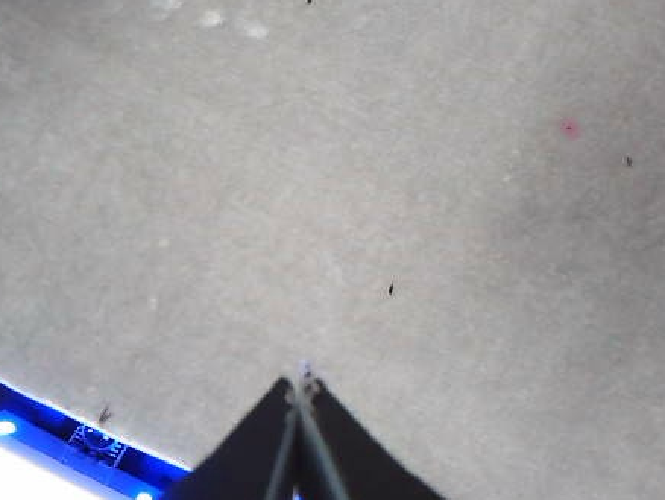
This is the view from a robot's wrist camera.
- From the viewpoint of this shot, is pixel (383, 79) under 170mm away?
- Nope
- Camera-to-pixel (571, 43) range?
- 393mm
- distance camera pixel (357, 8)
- 387mm
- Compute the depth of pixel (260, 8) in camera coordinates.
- 383mm
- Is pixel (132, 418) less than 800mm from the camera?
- Yep
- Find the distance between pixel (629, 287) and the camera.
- 380mm
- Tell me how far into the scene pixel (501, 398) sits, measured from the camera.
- 368mm
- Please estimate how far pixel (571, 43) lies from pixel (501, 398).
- 202mm
